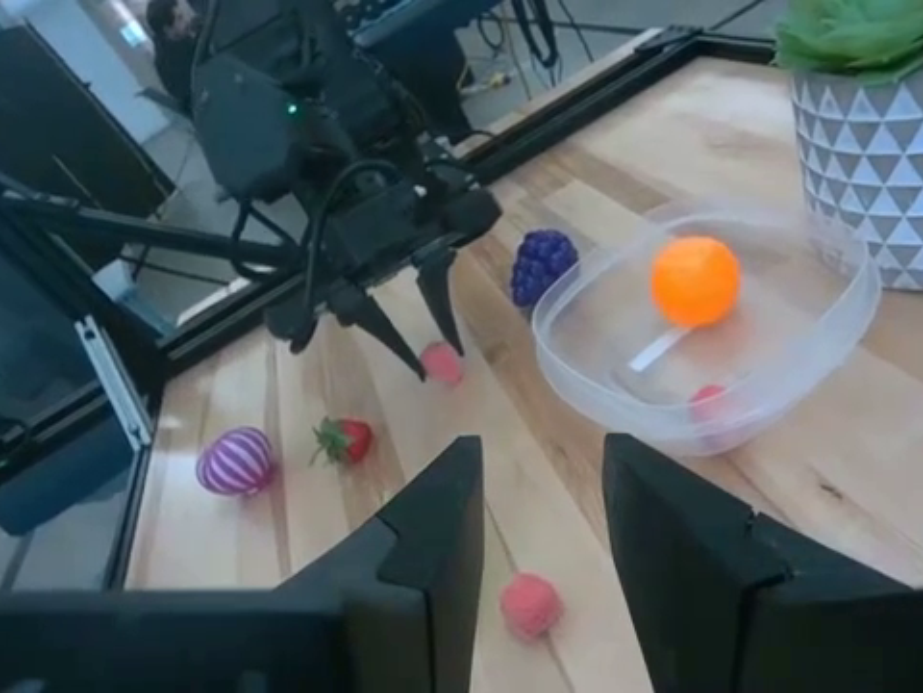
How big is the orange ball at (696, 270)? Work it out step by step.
Actual span ≈ 5.4 cm
Edges: (696, 237), (696, 326)
Span in the image = 326 − 237 = 89 px
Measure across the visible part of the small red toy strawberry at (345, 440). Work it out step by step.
Actual span ≈ 3.8 cm
Edges: (317, 439), (371, 442)
Span in the image = √((371 − 317)² + (442 − 439)²) = 54 px
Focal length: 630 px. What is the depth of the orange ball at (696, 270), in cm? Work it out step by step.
Distance from the camera = focal length × actual span / span in the image = 630 × 5.4 / 89 = 38.2 cm
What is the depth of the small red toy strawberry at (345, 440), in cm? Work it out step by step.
Distance from the camera = focal length × actual span / span in the image = 630 × 3.8 / 54 = 44.3 cm
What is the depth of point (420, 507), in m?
0.08
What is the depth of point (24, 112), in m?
3.73
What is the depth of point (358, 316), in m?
0.43
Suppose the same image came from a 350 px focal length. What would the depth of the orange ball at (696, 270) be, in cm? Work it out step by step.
Distance from the camera = focal length × actual span / span in the image = 350 × 5.4 / 89 = 21.2 cm
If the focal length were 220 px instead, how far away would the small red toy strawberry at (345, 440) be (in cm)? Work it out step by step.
Distance from the camera = focal length × actual span / span in the image = 220 × 3.8 / 54 = 15.5 cm
